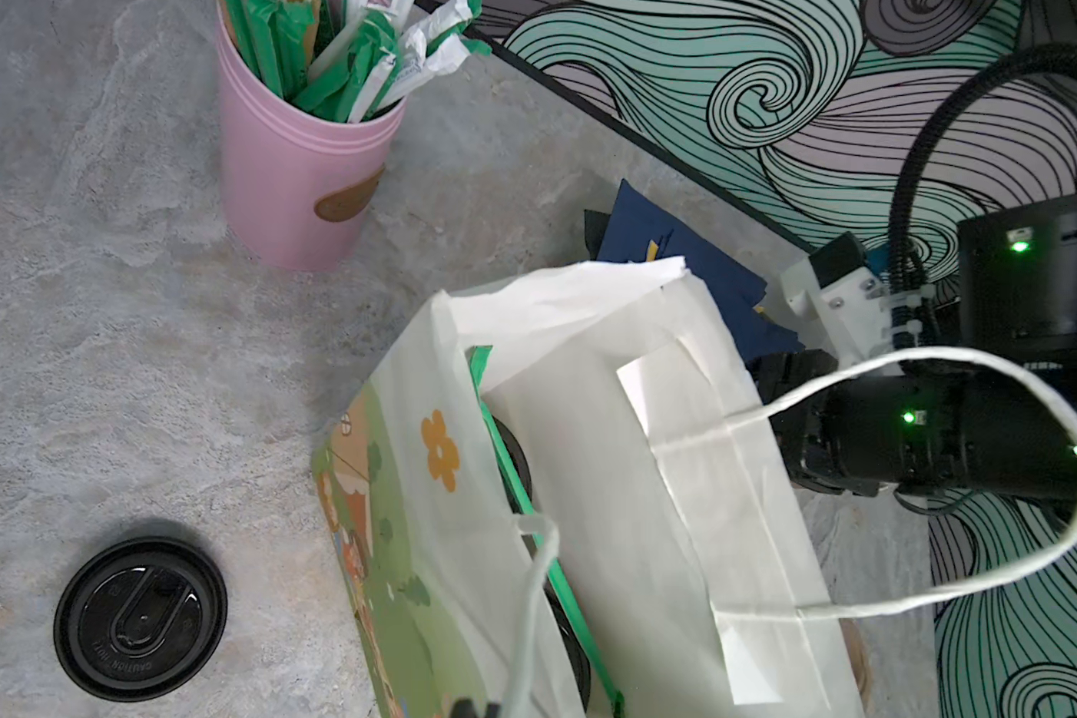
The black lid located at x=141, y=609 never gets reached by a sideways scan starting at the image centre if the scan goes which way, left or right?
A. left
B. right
B. right
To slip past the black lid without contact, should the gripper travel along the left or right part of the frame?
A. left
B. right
B. right
